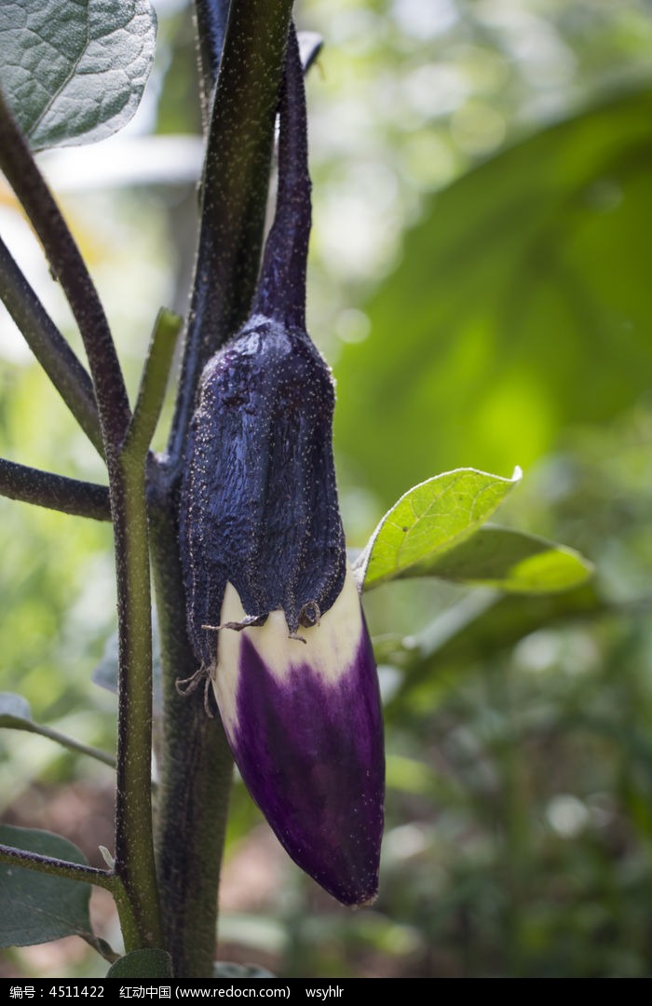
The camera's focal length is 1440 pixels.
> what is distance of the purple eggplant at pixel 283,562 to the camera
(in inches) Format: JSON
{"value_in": 8.8}
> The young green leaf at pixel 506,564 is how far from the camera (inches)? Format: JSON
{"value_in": 12.1}
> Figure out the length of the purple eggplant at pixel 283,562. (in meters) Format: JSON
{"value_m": 0.134}
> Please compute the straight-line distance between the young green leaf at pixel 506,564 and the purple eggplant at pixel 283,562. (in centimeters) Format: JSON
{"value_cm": 9.6}
